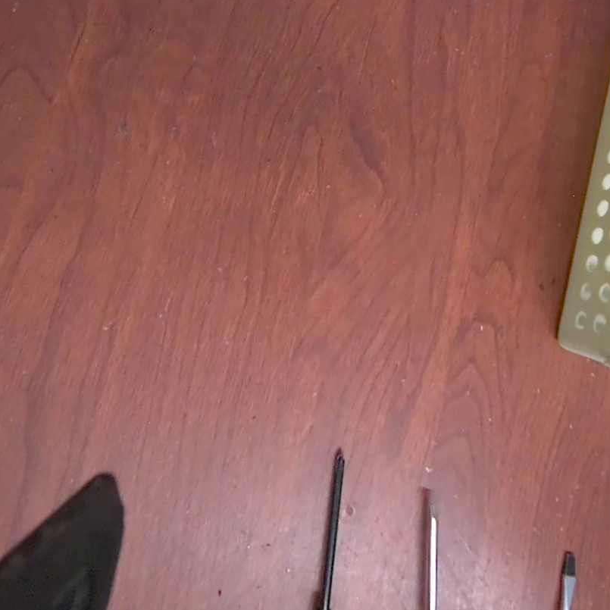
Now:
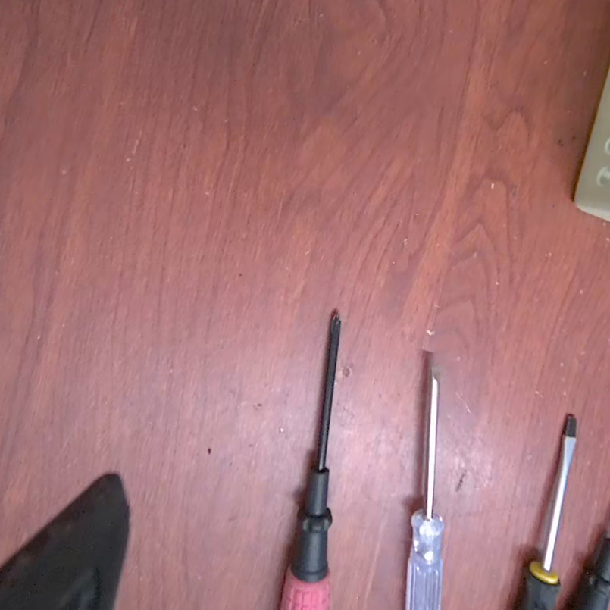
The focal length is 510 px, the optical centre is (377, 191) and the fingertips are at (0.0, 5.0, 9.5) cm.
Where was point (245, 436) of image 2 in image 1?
[254, 577]
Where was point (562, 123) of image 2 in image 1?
[542, 268]
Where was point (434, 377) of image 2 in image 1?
[433, 515]
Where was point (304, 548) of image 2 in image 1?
out of view
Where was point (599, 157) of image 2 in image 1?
[577, 300]
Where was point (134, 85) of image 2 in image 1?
[169, 251]
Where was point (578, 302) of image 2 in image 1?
[568, 437]
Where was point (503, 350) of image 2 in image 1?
[499, 486]
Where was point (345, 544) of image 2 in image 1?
out of view
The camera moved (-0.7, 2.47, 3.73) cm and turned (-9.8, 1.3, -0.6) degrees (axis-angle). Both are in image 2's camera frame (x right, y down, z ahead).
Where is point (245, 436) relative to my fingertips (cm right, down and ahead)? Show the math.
Match in image 1: (254, 577)
Lens distortion: small, but non-square pixels can throw off triangulation
Depth ≈ 23.1 cm
Right of the camera ≈ -6.0 cm
Down from the camera ≈ 10.4 cm
From the fingertips = (right, down, depth) - fingertips = (-6.0, 10.4, 23.1) - (0.0, 5.0, 9.5) = (-6.0, 5.4, 13.6) cm
Between the fingers? no
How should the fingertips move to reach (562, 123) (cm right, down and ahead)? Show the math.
Match in image 1: (542, 268)
Lens distortion: small, but non-square pixels can throw off triangulation
Depth ≈ 26.2 cm
Right of the camera ≈ 9.5 cm
Down from the camera ≈ -3.3 cm
From the fingertips = (right, down, depth) - fingertips = (9.5, -3.3, 26.2) - (0.0, 5.0, 9.5) = (9.5, -8.3, 16.7) cm
Between the fingers? no
